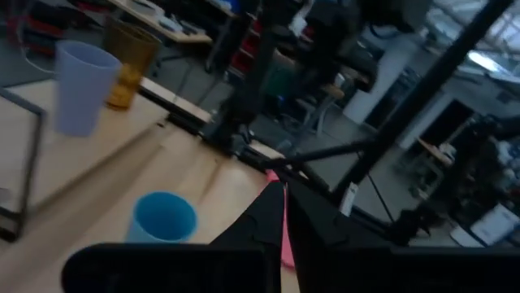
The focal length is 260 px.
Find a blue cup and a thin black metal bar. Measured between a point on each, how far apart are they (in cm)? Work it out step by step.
Blue cup: pixel (163, 224), depth ≈ 34.8 cm
Thin black metal bar: pixel (360, 146), depth ≈ 67.8 cm
Difference in the image plane ≈ 39.9 cm
Depth difference = 67.8 - 34.8 = 33.0 cm
Straight-line distance = √(difference in the image plane² + depth difference²) = √(39.9² + 33.0²) = 51.8 cm
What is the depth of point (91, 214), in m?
0.375
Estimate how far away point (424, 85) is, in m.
0.578
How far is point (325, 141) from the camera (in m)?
3.775
